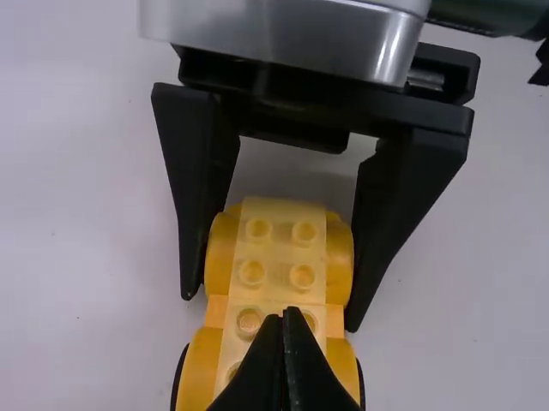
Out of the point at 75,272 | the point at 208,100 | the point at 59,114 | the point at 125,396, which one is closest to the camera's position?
the point at 208,100

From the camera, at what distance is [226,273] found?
11.4 cm

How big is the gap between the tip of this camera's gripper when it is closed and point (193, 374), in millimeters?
30

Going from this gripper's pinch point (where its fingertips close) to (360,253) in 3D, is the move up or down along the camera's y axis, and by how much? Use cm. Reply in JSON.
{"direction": "up", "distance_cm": 1.9}

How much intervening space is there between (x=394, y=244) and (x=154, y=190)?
117 millimetres

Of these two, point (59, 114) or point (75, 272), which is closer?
point (75, 272)

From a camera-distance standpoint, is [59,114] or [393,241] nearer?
[393,241]

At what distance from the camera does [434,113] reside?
0.318 ft

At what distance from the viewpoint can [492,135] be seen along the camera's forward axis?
202 millimetres

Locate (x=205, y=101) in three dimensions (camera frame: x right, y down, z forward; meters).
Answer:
(-0.023, -0.032, 0.099)

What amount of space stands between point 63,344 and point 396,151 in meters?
0.142

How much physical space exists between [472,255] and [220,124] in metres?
0.132

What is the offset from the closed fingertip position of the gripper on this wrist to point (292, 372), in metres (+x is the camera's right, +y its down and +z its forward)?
(0.002, -0.004, -0.033)

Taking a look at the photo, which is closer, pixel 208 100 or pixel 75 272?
pixel 208 100

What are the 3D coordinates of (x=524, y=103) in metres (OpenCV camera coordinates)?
(0.161, -0.070, 0.220)

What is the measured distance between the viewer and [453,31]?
0.255 m

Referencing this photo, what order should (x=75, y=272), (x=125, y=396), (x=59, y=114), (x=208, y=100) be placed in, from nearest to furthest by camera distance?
(x=208, y=100) < (x=125, y=396) < (x=75, y=272) < (x=59, y=114)

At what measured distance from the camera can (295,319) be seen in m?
0.085

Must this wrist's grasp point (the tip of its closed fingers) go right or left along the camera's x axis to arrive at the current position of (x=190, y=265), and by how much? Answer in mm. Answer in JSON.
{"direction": "left", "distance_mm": 34}

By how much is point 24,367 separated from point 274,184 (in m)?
0.127

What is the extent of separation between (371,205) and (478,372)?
84 millimetres

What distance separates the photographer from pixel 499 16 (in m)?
0.083

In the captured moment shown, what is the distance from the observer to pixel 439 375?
132 mm

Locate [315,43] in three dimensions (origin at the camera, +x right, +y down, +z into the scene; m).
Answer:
(0.007, -0.033, 0.066)

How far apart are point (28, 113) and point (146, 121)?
66mm

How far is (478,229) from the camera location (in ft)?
0.550

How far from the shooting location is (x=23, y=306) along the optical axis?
135 millimetres
